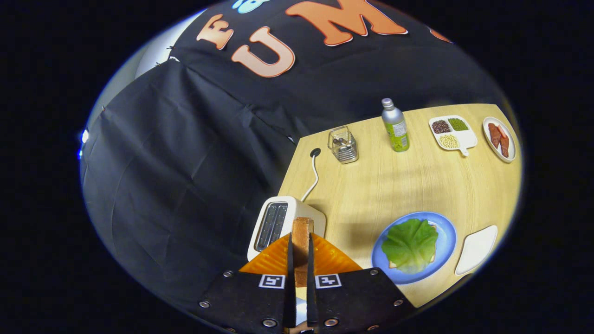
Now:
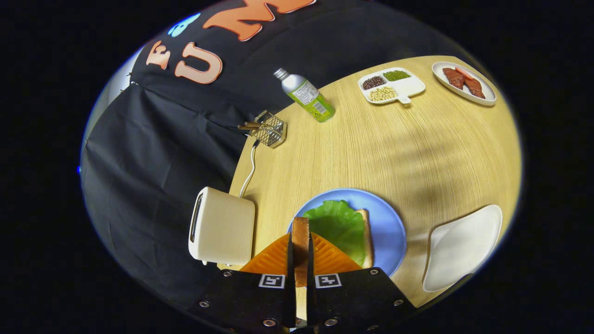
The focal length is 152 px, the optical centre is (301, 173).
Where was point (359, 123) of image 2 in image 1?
[431, 161]
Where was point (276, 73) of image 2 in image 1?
[387, 103]
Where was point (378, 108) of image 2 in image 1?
[444, 152]
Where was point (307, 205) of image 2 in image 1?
[396, 221]
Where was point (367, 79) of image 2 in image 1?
[435, 121]
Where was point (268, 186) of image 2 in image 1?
[341, 200]
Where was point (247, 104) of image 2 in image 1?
[300, 108]
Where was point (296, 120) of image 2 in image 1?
[367, 142]
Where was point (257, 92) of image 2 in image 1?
[320, 100]
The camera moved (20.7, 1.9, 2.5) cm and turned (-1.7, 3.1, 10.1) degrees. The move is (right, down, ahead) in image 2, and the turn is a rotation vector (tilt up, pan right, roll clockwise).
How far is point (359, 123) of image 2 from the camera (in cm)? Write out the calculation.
In image 1: (431, 161)
Lens distortion: too large to triangulate
Estimated depth ≈ 30.3 cm
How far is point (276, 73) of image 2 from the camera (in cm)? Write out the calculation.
In image 1: (387, 103)
Lens distortion: too large to triangulate
Estimated depth ≈ 26.2 cm
